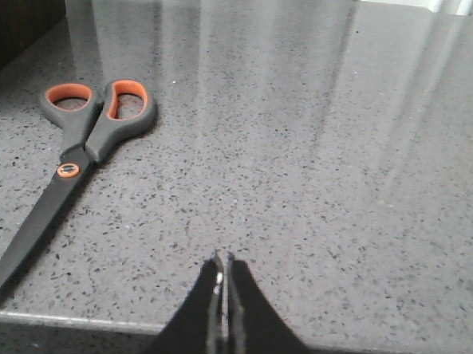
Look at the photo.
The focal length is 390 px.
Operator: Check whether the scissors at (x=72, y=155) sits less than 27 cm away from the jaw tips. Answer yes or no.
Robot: Yes.
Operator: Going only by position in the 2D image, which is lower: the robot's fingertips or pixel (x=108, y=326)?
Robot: Pixel (x=108, y=326).
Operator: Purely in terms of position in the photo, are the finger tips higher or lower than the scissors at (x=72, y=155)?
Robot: Lower.
